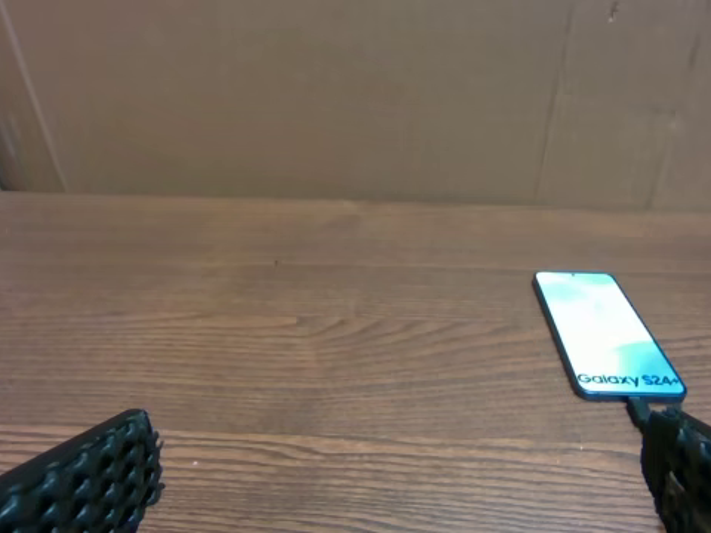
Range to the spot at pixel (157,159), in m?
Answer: That's 0.651m.
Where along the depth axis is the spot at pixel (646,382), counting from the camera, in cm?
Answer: It's roughly 31.8cm from the lens.
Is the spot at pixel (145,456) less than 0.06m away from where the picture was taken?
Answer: No.
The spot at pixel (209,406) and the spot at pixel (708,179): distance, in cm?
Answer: Just about 62.5cm.
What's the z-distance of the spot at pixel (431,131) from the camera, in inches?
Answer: The depth is 22.9in.
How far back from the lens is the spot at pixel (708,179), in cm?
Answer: The camera is 56.7cm from the spot at pixel (708,179).
